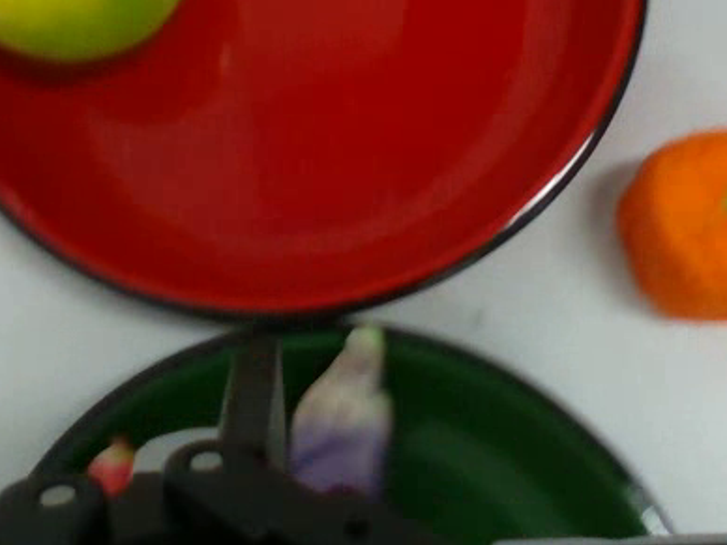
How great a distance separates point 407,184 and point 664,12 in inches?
4.19

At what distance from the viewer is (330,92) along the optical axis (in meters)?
0.380

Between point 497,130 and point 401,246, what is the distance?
54 mm

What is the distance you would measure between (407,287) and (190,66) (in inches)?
4.55

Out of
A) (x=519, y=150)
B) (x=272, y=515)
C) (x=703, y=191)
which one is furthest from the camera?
(x=519, y=150)

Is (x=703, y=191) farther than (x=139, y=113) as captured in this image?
No

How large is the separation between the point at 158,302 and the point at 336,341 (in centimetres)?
5.5

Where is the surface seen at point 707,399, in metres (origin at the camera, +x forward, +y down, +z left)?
(0.360, 0.040, -0.108)

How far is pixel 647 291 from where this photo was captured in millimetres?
354

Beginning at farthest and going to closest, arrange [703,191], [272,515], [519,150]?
[519,150] → [703,191] → [272,515]

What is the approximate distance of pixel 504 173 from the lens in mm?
363

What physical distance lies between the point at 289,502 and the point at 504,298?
0.252 meters

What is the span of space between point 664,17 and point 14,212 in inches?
8.77

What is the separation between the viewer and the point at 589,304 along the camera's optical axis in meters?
0.368

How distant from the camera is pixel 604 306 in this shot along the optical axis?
36.7 centimetres

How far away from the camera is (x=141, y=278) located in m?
0.340

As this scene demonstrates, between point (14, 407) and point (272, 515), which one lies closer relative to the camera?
point (272, 515)

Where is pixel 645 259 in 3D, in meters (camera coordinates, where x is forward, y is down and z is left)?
(0.345, -0.004, -0.085)

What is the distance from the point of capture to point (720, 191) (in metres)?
0.325

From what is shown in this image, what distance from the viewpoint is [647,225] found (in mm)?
336

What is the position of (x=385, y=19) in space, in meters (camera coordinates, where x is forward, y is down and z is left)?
(0.384, -0.086, -0.007)

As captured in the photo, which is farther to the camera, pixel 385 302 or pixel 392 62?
pixel 392 62

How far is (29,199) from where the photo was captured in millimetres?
348
